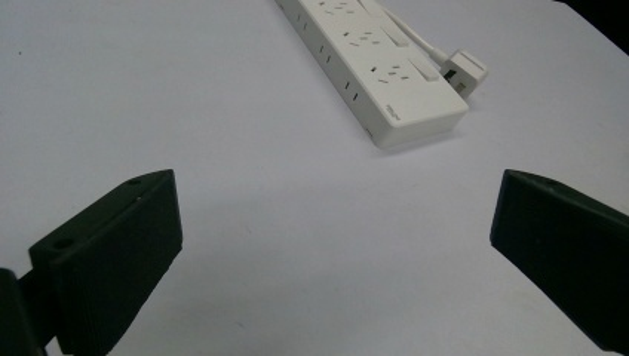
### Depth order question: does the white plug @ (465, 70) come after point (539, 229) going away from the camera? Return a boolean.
True

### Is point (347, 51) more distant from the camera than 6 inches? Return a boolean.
True

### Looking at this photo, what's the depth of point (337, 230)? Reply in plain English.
Maybe 7.5 inches.

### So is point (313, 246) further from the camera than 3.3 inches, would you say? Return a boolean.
True

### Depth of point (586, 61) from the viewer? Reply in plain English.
Roughly 17.7 inches from the viewpoint.

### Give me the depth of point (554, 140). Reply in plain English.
Close to 12.2 inches.

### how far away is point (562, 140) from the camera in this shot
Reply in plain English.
Close to 12.4 inches.

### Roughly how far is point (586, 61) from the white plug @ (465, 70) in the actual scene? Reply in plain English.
Somewhere around 12.3 inches.

